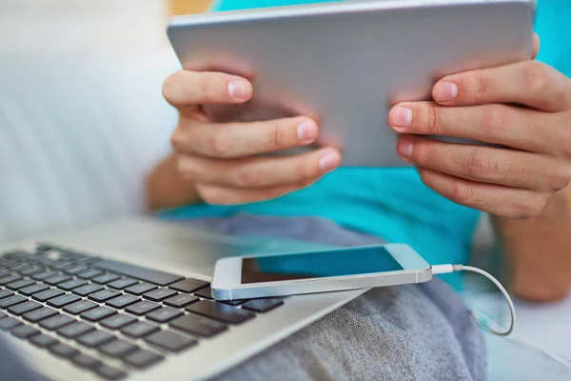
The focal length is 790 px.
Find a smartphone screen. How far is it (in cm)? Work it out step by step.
Location: (318, 265)
Edge pixels: (242, 270), (394, 259)
Size in the image = √((394 - 242)² + (270 - 259)²) = 152 px
True size ≈ 8.4 cm
Depth = focal length × true size / size in the image = 790 × 8.4 / 152 = 43.7 cm
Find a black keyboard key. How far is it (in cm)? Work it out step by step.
Location: (139, 272)
Edge pixels: (93, 264), (183, 278)
Size in the image = √((183 - 93)² + (278 - 264)²) = 91 px
True size ≈ 5.3 cm
Depth = focal length × true size / size in the image = 790 × 5.3 / 91 = 46.0 cm
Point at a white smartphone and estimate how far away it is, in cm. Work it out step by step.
Location: (318, 270)
Edge pixels: (211, 282), (426, 263)
Size in the image = √((426 - 211)² + (282 - 263)²) = 216 px
True size ≈ 11.6 cm
Depth = focal length × true size / size in the image = 790 × 11.6 / 216 = 42.4 cm
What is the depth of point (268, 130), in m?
0.47
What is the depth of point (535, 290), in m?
0.56
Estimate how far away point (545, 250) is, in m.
0.55
